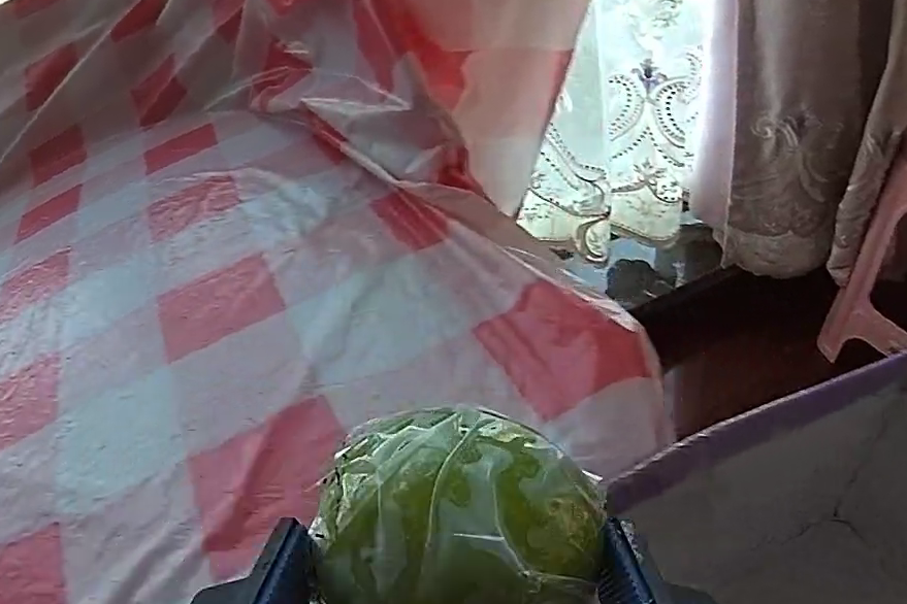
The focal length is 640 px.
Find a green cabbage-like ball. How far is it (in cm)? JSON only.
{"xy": [458, 531], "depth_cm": 9.7}
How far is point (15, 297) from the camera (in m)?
0.318
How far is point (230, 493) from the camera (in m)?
0.198
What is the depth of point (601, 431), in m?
0.193
